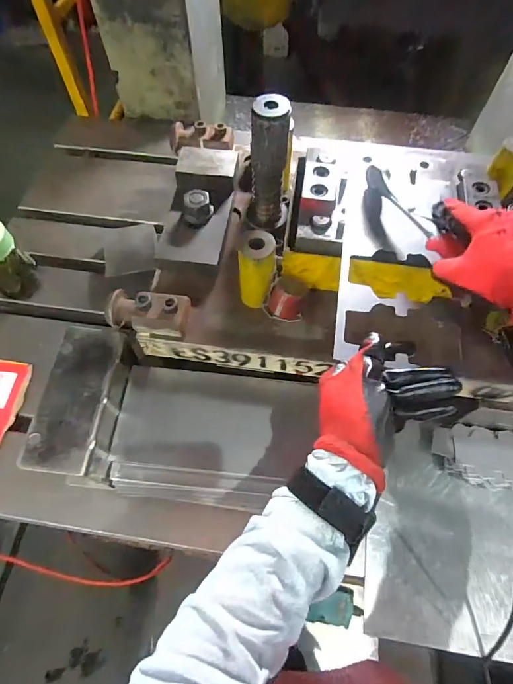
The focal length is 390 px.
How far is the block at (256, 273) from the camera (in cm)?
44.5
